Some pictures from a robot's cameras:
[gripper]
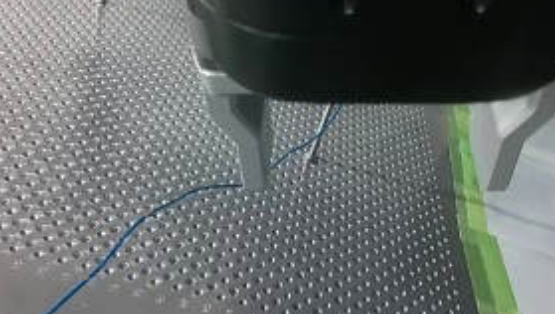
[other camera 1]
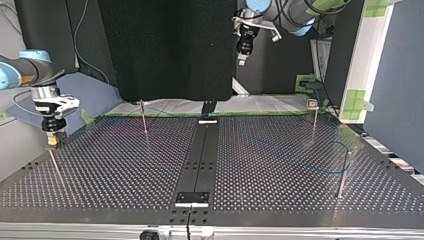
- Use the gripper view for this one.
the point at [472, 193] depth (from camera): 31 in
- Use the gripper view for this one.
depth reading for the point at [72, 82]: 29 in
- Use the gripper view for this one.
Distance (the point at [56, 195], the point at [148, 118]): 7 in
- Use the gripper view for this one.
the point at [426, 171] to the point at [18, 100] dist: 20 in
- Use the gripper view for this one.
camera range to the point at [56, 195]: 23 in
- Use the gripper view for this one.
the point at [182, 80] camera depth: 32 in
